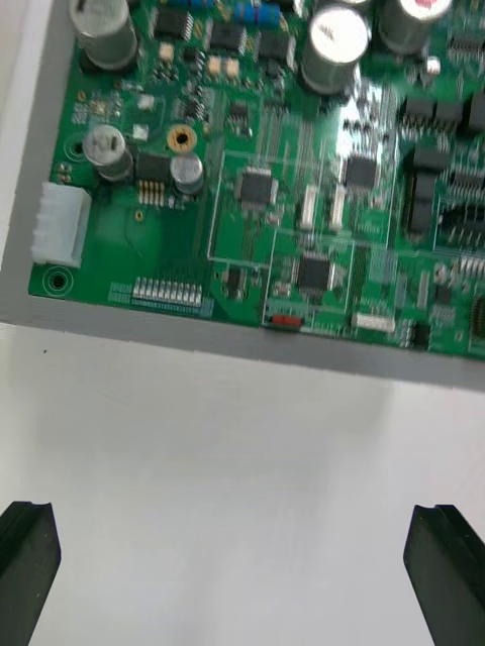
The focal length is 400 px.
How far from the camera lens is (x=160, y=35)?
0.131 metres

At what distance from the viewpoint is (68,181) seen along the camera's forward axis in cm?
12.8

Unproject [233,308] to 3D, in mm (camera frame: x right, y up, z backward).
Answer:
(-1, 5, -127)

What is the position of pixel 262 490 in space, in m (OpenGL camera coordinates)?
(0.017, -0.112, -0.266)

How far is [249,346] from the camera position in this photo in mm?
127

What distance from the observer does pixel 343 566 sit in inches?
10.33

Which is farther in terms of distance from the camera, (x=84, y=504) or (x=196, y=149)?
(x=84, y=504)

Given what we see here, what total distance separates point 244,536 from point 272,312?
0.652 feet

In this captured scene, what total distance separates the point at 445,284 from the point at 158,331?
0.094 metres

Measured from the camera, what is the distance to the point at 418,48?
13.0cm

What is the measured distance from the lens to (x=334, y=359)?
12.7 cm

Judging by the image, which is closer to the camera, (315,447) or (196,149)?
(196,149)

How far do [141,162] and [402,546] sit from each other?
11.11 inches

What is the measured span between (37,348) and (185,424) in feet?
0.368

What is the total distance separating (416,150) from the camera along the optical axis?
0.125 m

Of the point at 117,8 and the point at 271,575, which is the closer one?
the point at 117,8

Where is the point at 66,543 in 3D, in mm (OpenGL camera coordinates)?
(-113, -145, -259)

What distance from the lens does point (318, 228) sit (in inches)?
5.08

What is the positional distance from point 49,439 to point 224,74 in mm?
241

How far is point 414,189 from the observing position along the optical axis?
4.99 inches

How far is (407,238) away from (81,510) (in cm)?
25.6
